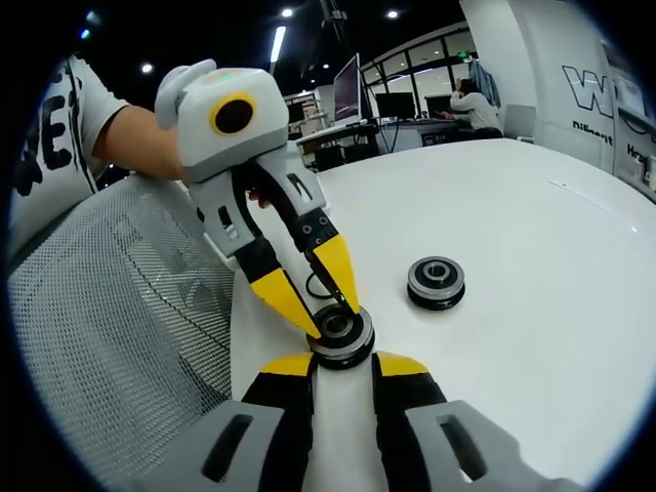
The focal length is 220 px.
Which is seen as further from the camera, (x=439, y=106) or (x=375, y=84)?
(x=375, y=84)

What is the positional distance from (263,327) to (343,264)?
8.9cm

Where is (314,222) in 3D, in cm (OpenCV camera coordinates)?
(-1.4, -1.8, 13.4)

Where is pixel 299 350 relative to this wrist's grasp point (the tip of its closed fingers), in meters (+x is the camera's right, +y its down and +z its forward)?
(-0.030, 0.006, 0.012)

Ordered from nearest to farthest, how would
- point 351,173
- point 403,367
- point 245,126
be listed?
point 403,367 → point 245,126 → point 351,173

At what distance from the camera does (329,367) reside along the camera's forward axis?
120 millimetres

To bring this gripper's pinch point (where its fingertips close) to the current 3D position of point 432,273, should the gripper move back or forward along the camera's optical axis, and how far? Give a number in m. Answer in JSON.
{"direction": "forward", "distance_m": 0.022}

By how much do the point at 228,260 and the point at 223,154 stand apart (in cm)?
6.7

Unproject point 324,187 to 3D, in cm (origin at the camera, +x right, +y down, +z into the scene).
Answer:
(-2.8, -13.9, 44.9)

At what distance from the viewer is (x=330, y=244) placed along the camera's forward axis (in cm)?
13.1

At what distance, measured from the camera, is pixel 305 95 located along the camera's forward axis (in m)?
4.171

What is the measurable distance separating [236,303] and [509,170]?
21.78 inches

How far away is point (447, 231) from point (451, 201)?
85 millimetres

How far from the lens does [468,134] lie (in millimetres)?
1456

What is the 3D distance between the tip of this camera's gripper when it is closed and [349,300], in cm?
3.3

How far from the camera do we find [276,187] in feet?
0.459

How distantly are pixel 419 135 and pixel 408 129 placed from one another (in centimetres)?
13.2

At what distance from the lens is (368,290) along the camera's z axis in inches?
6.75

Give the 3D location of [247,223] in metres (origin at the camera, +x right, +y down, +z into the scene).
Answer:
(-0.057, -0.018, 0.128)

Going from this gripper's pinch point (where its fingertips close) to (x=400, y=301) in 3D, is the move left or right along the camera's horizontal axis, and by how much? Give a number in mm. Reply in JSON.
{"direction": "right", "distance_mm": 42}

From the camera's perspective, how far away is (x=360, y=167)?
534mm

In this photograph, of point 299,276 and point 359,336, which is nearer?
point 359,336

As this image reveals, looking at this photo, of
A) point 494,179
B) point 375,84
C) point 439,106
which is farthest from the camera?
point 375,84

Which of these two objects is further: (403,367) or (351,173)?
(351,173)

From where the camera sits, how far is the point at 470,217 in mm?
225

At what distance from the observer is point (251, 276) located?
4.58 inches
